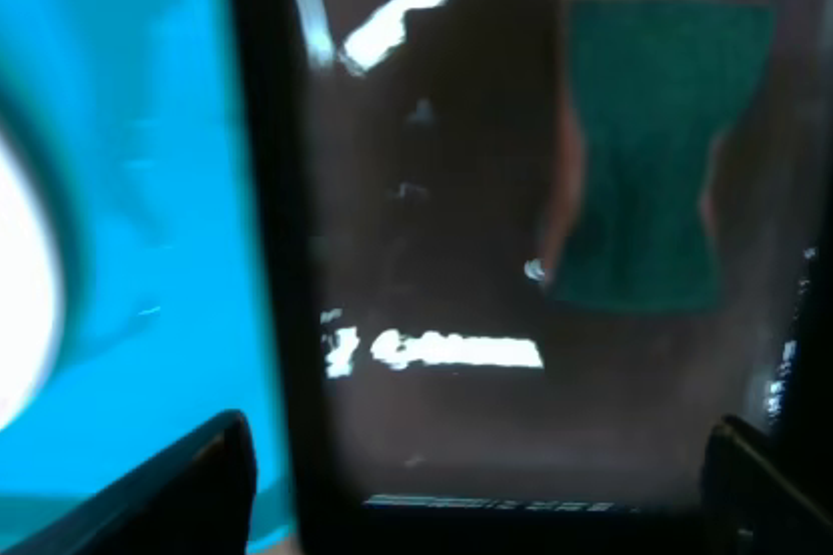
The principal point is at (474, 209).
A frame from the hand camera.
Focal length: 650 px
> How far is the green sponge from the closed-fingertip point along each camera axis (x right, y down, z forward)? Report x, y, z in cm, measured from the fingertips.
5.1, -7.7, 7.9
